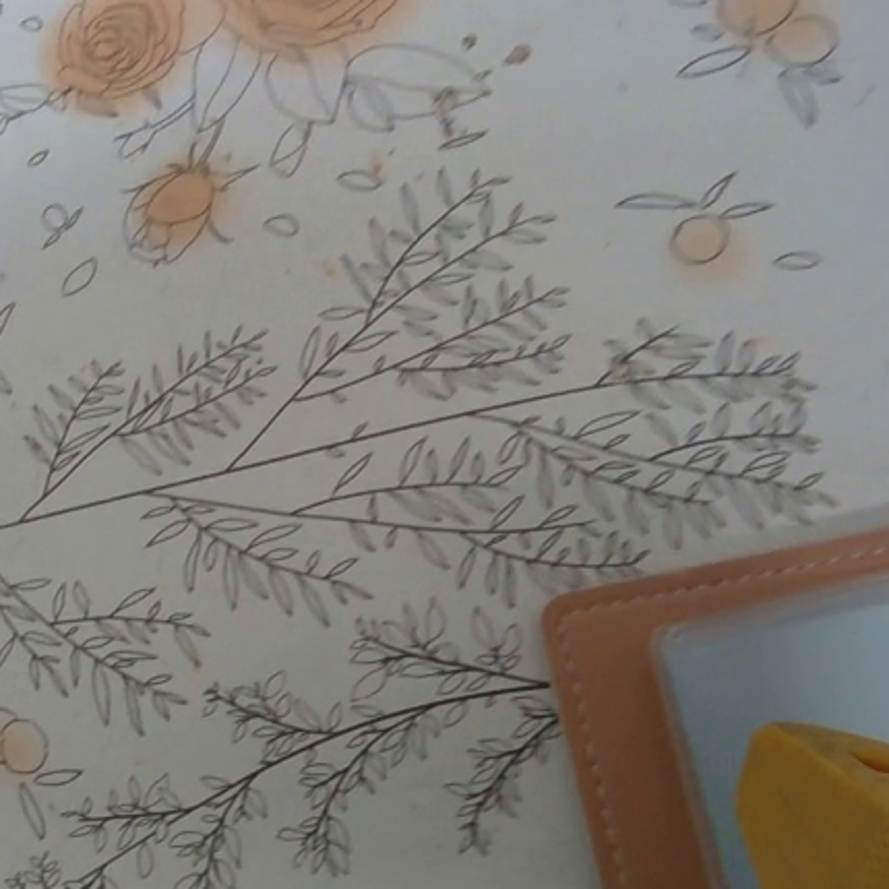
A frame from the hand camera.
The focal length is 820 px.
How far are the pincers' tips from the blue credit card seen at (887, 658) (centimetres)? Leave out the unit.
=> 8.0
